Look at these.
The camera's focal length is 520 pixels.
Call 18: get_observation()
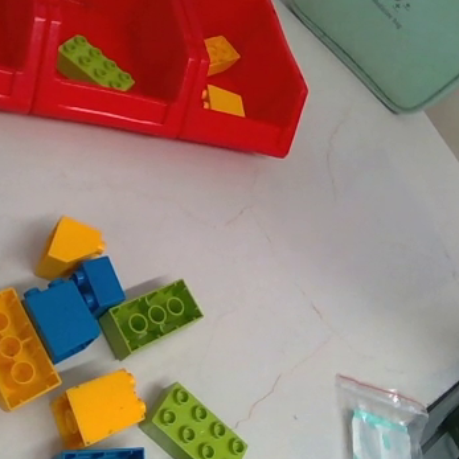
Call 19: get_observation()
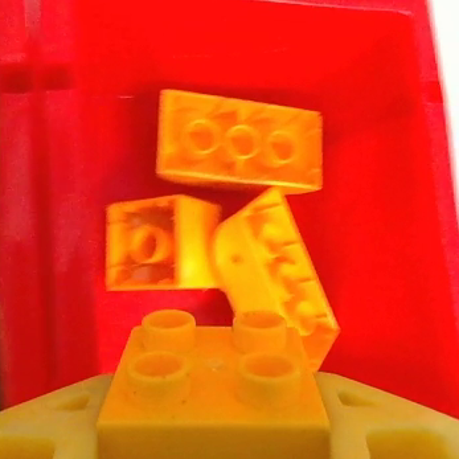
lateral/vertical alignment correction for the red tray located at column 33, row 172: Shift it 4.2 centimeters to the left and 2.8 centimeters up.
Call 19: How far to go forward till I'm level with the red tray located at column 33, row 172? Around 4.3 centimeters to go.
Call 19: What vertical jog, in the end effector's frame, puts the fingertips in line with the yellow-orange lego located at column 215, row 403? About 1.7 centimeters up.
